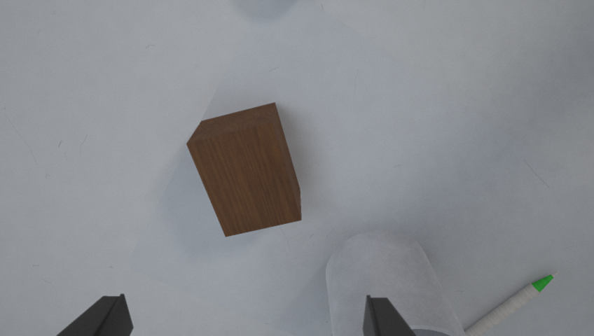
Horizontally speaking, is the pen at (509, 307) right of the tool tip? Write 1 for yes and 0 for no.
1
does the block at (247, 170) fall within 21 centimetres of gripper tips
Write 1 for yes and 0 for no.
1
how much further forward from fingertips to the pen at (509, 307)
The pen at (509, 307) is 12.5 centimetres ahead.
